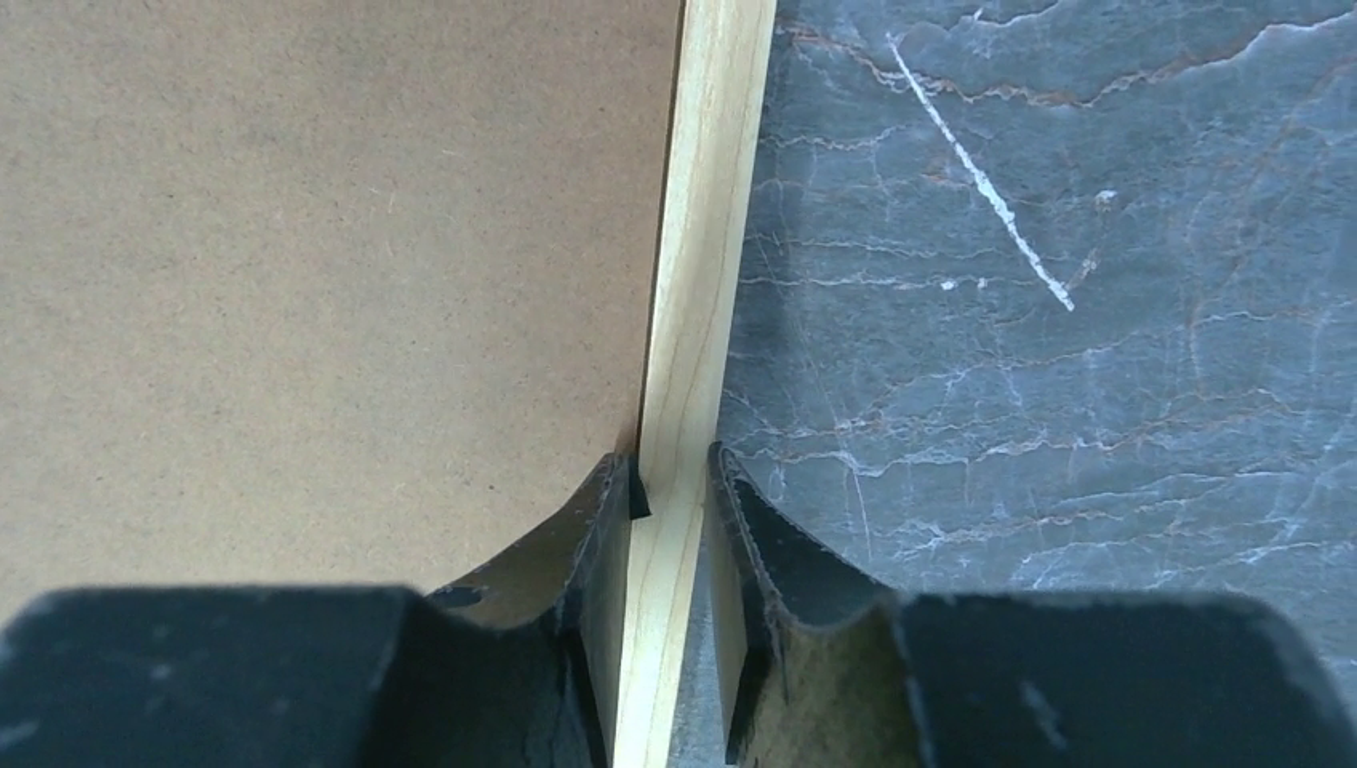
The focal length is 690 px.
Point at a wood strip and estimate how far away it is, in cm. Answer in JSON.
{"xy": [709, 144], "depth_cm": 13.3}
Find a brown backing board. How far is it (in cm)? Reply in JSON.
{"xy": [332, 188], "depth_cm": 13.4}
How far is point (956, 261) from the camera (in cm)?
14.4
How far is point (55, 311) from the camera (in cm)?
14.3
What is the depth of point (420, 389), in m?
0.149
